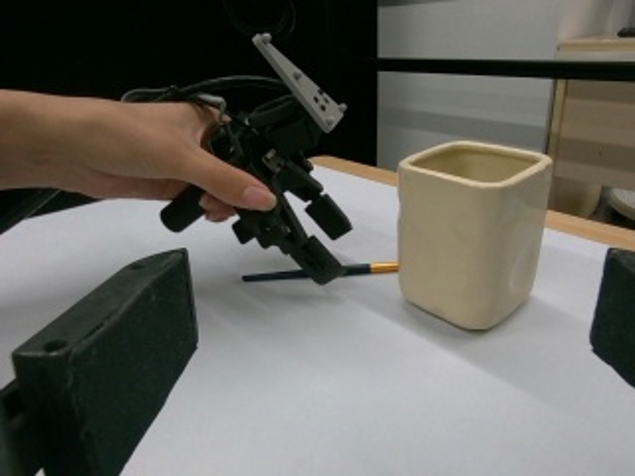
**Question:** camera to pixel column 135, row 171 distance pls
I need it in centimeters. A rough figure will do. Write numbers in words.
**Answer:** Twenty-nine centimetres.

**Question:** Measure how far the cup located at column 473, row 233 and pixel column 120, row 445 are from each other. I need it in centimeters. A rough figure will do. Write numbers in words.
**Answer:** Twenty-one centimetres.

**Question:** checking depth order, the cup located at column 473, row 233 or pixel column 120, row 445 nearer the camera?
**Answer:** Pixel column 120, row 445.

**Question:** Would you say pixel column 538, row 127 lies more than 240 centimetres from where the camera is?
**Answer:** No.

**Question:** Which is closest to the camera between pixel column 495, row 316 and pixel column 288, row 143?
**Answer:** Pixel column 495, row 316.

